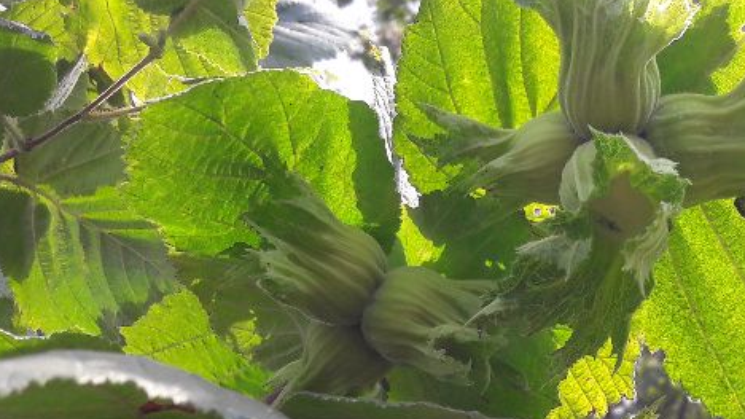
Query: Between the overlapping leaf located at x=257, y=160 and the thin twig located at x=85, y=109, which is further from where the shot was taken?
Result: The more distant is the thin twig.
